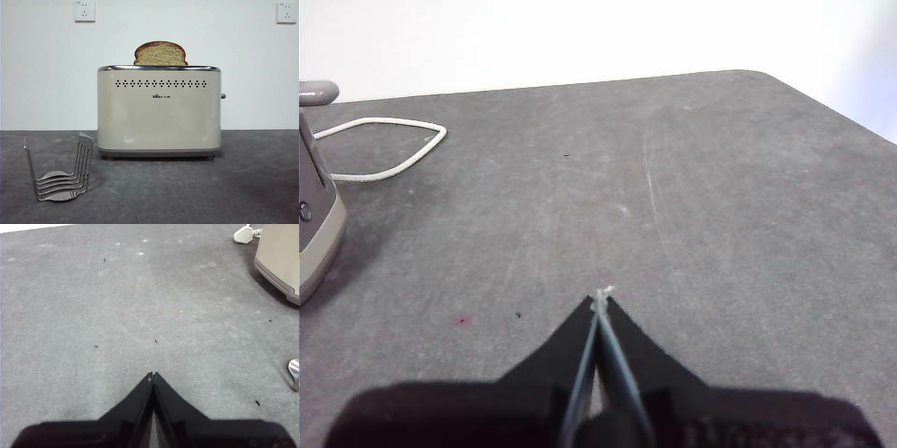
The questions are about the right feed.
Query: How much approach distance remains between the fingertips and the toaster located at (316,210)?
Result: 16.7cm
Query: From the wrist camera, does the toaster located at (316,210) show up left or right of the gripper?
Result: left
